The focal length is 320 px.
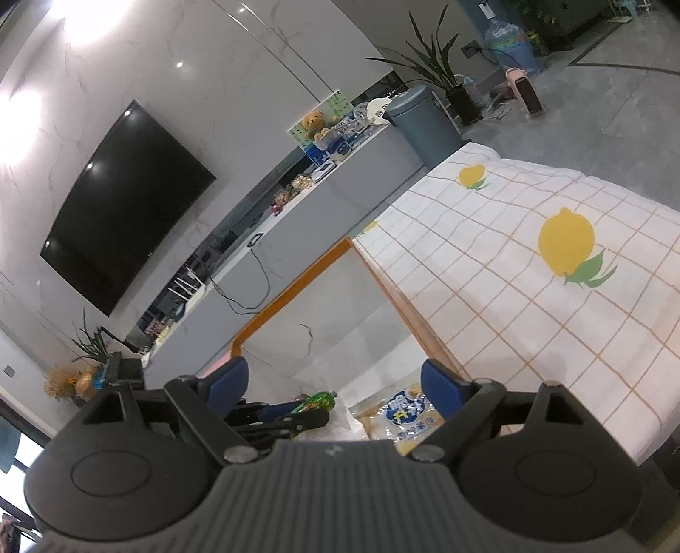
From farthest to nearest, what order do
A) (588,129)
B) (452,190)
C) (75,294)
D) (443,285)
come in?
(75,294) > (588,129) > (452,190) > (443,285)

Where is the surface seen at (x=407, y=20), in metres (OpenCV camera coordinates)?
(0.423, -1.569, 1.359)

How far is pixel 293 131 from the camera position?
1.566 m

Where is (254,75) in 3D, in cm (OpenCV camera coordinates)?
(-42.9, -111.3, 138.3)

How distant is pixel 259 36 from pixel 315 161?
2.639ft

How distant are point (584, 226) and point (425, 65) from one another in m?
1.701

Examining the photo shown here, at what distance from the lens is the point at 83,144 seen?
1270mm

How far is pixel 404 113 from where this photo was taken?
124.1 centimetres

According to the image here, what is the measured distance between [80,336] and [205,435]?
2.551 m

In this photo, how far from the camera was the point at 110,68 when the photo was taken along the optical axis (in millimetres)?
1119

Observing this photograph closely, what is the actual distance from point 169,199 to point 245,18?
3.586ft

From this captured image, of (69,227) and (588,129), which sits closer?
(588,129)

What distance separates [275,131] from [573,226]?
160.0cm

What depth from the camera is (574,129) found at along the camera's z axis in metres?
0.916

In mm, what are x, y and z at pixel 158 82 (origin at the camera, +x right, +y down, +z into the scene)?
(-950, -1091, 1256)

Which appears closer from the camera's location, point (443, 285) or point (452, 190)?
point (443, 285)

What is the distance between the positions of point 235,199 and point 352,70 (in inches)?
38.67

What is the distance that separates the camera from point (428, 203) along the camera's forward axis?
20.61 inches

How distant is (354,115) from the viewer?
5.016ft

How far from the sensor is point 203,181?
1.502m

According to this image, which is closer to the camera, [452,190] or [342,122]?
[452,190]

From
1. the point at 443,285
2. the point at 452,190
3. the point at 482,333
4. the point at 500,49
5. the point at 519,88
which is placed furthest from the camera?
the point at 500,49

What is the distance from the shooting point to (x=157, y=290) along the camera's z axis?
180.3 centimetres
